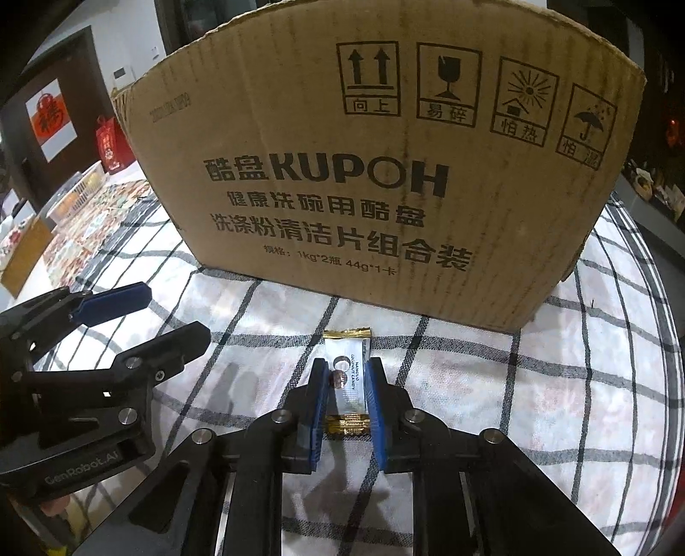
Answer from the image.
the spot at (208, 99) distance to camera	6.9 cm
dist the cardboard box near (385, 171) to the spot at (305, 281)	9.3 cm
the spot at (305, 281) z distance from camera	15.8 cm
depth to the cardboard box near (385, 171)	8.0 cm
distance camera to the spot at (354, 195)	9.2 cm
distance from camera to the spot at (507, 474)	4.9 cm
measured depth of the spot at (186, 326)	10.9 cm
camera depth of the spot at (490, 409)	11.3 cm
